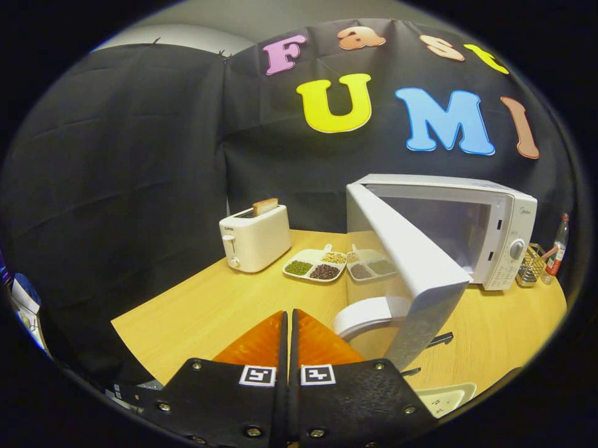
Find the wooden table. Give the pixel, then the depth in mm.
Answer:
(218, 305), 398 mm

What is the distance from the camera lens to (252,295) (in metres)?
0.432

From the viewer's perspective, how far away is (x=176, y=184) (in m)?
0.710

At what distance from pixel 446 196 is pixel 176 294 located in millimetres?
649

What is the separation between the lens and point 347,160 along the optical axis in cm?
71.6

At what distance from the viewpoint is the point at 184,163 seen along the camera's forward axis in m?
0.724

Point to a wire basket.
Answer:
(530,267)

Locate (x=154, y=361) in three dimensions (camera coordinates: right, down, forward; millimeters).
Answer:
(-254, 276, 205)

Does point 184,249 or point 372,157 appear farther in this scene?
point 184,249

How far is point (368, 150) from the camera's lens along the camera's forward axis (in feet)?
2.202

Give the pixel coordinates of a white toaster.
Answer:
(255, 239)

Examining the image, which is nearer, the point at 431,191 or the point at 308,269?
the point at 431,191

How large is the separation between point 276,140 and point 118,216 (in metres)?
0.714

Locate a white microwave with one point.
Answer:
(486, 233)

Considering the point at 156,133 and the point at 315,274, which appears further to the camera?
the point at 156,133

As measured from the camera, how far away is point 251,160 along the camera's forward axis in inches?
34.05

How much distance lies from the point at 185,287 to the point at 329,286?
1.251ft

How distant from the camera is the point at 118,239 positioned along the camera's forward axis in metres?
0.510

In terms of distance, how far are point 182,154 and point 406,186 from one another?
2.699ft

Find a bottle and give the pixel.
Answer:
[559, 242]

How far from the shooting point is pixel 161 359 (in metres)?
0.212

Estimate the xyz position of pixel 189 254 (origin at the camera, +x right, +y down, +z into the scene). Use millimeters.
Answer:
(-473, 146, 785)
